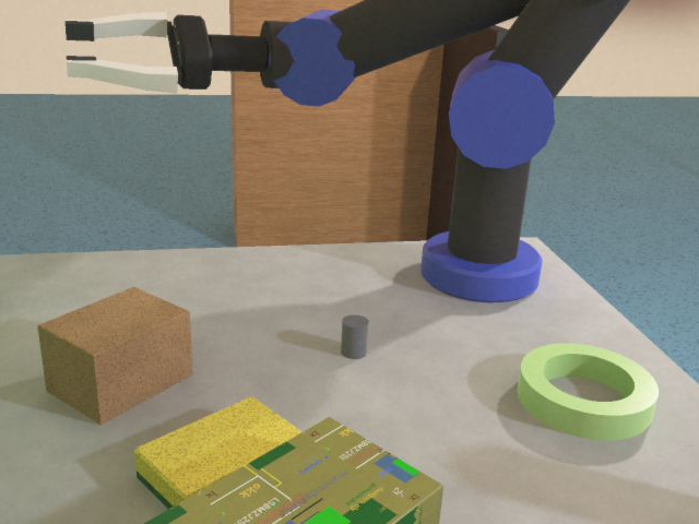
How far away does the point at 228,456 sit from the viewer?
1.739ft

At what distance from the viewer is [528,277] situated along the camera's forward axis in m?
0.83

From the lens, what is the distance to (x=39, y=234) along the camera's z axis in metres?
2.56

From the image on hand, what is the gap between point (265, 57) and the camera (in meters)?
0.91

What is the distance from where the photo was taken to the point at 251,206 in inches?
96.40

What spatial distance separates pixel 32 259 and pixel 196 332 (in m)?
0.27

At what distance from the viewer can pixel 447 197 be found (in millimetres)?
2379

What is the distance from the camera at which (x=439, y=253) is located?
2.812ft

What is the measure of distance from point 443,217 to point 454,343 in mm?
1701

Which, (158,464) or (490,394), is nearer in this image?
(158,464)

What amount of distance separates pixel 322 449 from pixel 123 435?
7.33 inches

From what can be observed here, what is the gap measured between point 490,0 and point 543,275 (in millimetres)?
320

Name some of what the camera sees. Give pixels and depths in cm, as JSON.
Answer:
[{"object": "sponge", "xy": [209, 450], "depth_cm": 53.6}, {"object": "box", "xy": [116, 353], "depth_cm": 58.9}, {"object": "cylinder", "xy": [354, 336], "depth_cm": 69.7}]

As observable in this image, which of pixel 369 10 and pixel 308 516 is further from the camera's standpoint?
pixel 369 10

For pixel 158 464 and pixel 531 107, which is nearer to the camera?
pixel 158 464

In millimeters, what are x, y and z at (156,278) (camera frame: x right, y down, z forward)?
(-214, 19, 845)

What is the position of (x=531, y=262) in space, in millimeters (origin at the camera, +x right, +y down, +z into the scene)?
(202, 1, 846)

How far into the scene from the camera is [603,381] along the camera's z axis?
0.69 meters
